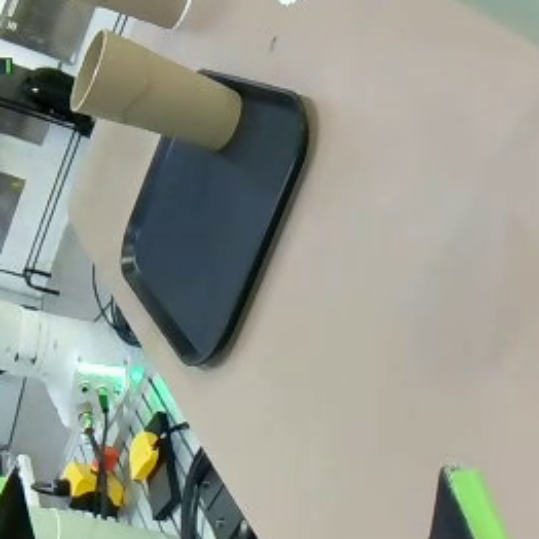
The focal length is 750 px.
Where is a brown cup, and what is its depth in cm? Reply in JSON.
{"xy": [134, 87], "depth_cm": 68.3}
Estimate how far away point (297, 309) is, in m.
0.567
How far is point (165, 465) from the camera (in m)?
1.007
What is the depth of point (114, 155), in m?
1.125
